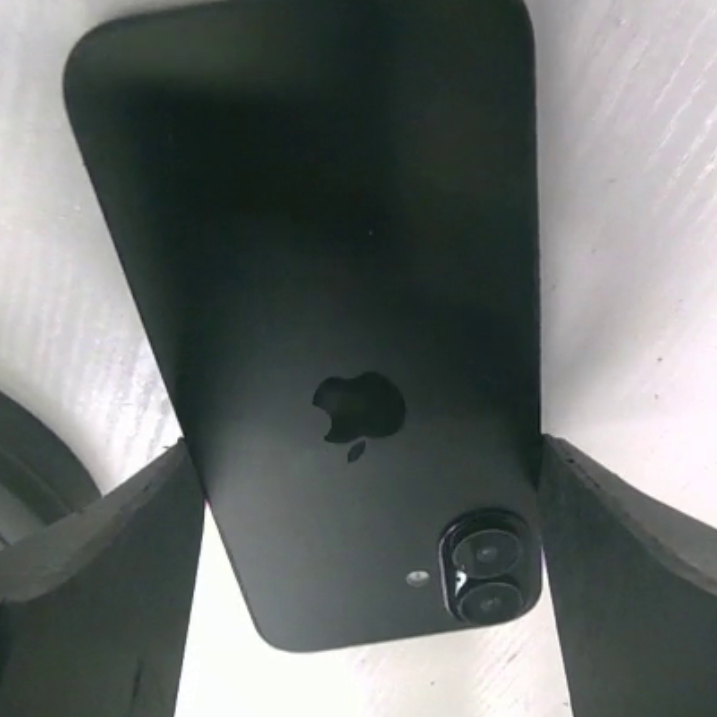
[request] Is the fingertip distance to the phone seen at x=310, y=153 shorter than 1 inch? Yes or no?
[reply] no
